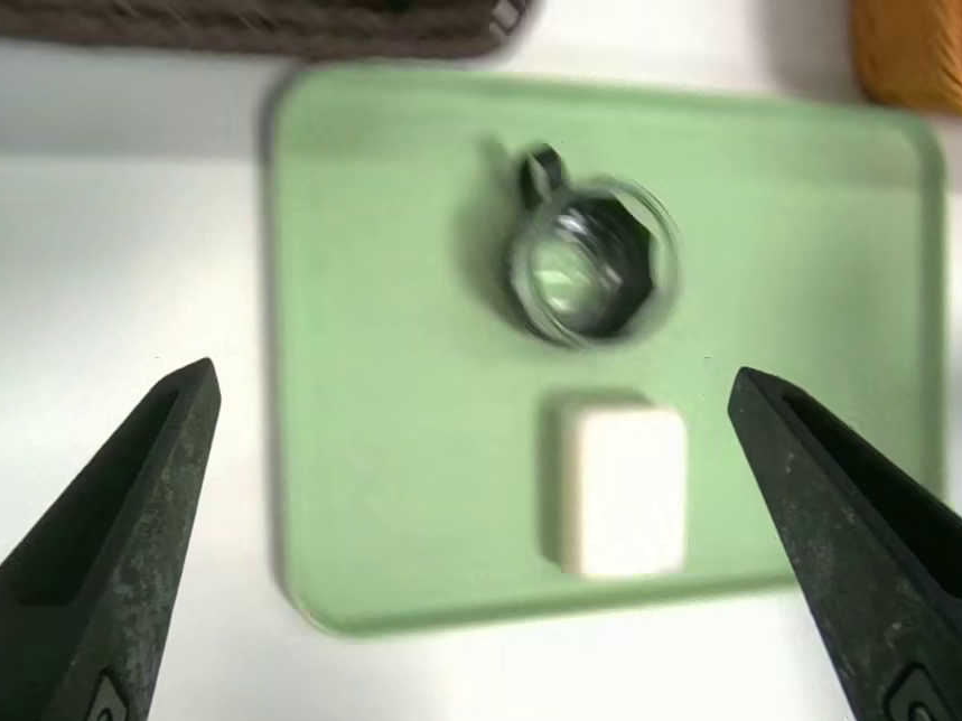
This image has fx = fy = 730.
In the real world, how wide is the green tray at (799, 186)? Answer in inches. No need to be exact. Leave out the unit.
11
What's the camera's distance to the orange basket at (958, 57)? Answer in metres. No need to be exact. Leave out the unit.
0.33
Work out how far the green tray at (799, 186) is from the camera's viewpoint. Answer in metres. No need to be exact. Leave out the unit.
0.41
